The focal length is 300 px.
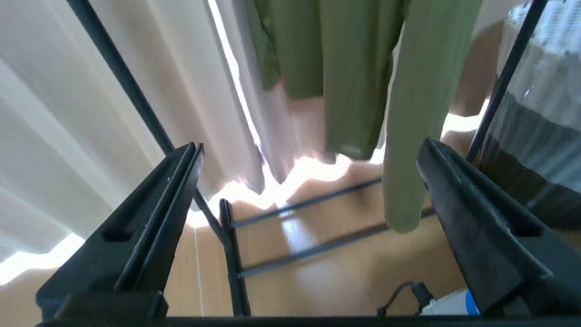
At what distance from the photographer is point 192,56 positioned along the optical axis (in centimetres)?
62.5

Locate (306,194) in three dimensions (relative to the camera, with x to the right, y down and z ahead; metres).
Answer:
(0.068, 0.094, 0.955)

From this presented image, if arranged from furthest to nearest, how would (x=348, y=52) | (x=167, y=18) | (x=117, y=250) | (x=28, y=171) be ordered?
(x=28, y=171), (x=167, y=18), (x=348, y=52), (x=117, y=250)

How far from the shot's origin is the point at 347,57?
42.0cm

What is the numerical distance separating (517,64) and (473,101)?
0.354 m

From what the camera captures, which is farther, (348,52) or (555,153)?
(555,153)

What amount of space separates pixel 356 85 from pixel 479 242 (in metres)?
0.369

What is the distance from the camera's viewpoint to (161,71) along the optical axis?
2.123 ft

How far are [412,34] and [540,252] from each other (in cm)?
25.3

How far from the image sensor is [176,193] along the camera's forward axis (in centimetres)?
11.6

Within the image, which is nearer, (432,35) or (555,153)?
(432,35)

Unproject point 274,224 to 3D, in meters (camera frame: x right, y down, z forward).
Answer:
(-0.033, 0.181, 0.906)

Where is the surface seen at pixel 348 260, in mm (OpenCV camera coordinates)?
(172, 258, 804)

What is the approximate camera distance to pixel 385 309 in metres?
0.713

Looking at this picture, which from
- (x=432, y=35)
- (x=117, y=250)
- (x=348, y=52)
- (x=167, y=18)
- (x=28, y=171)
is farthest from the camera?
(x=28, y=171)

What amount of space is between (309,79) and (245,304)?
1.898 feet

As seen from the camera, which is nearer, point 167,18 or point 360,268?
point 167,18

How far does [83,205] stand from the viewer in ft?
2.861

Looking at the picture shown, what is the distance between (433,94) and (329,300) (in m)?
0.602

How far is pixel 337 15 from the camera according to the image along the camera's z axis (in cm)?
39.2

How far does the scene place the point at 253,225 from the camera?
3.005 ft

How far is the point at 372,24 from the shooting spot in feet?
1.204

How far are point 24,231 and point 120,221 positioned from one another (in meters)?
1.053
